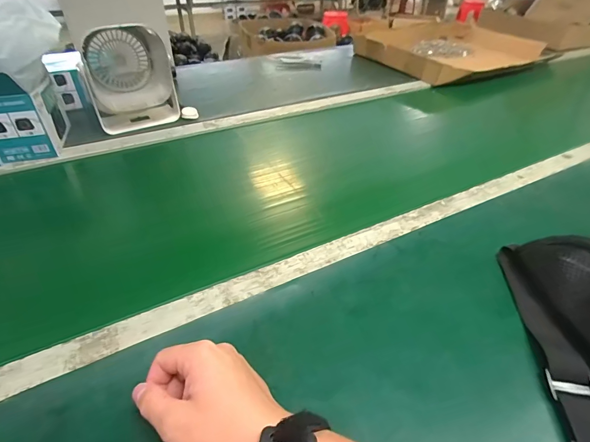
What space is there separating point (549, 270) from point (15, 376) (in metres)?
0.538

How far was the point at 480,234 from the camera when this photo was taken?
468mm

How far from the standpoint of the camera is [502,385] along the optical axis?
0.309 metres

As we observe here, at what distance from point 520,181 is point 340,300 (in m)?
0.419

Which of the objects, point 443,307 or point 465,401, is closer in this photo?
point 465,401

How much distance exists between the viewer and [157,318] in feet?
1.200

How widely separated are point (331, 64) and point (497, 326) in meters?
1.034

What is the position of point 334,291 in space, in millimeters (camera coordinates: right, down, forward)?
(45, 80, 399)

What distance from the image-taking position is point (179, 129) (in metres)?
0.725

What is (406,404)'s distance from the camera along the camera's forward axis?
0.297 m

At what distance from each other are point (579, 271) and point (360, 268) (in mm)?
221

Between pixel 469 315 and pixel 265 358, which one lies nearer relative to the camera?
pixel 265 358

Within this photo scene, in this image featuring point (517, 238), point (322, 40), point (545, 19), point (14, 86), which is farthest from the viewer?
point (322, 40)

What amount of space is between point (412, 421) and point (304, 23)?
105.04 inches

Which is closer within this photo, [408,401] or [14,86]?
[408,401]

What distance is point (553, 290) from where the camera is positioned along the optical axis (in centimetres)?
36.8

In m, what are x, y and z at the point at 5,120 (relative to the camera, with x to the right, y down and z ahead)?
(-0.471, -0.164, 0.564)

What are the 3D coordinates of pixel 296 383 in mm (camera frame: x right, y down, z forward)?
(1, 146, 313)

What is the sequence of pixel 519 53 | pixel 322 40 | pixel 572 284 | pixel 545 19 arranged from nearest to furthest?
pixel 572 284 < pixel 519 53 < pixel 545 19 < pixel 322 40

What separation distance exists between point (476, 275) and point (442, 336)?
10.6 cm

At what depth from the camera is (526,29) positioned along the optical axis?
1.528 meters

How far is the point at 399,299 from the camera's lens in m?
0.392

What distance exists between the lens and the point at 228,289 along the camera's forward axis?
0.394 m
